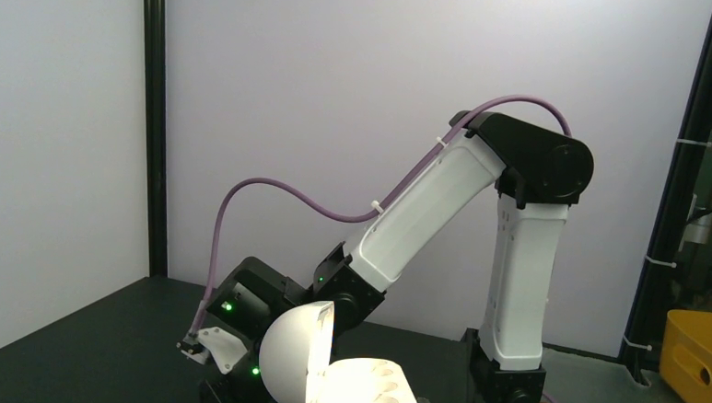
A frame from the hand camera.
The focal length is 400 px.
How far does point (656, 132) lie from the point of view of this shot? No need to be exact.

Its depth is about 26 inches.

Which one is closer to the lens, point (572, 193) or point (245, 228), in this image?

Point (572, 193) is nearer.

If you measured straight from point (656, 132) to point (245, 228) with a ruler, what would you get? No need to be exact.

Roughly 32 inches in a straight line.

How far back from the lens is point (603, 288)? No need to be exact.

29 inches.

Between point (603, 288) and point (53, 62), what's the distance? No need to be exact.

Straight line: 41 inches.

